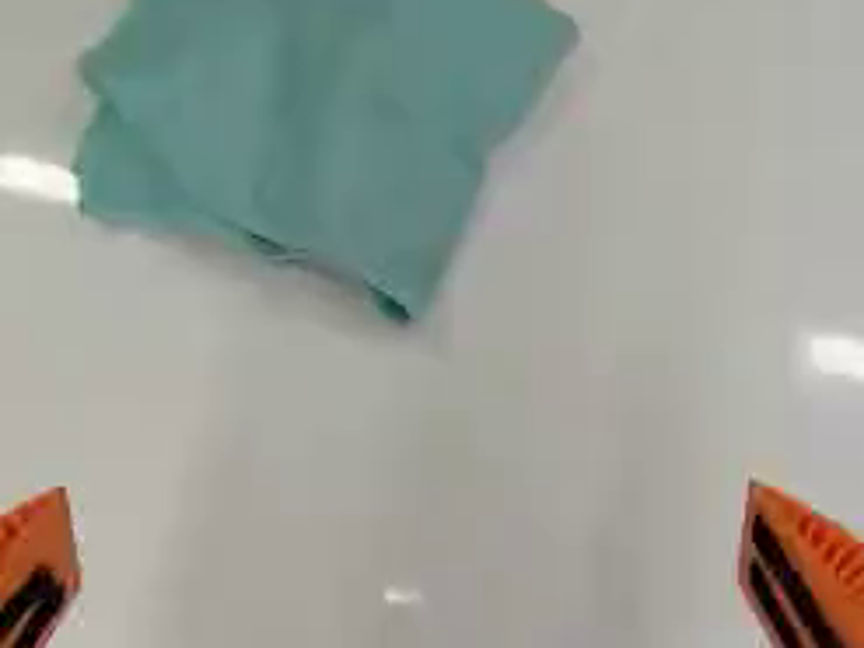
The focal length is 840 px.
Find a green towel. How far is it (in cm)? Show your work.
Pixel: (313, 71)
Edge pixels: (123, 15), (485, 167)
Apparent size = sqrt((485 - 123)**2 + (167 - 15)**2) = 393 px
Real size ~ 18.8 cm
Depth = focal length * real size / apparent size = 840 * 18.8 / 393 = 40.2 cm
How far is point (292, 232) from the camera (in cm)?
36.1
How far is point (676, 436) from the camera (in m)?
0.358
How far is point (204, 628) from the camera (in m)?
0.330
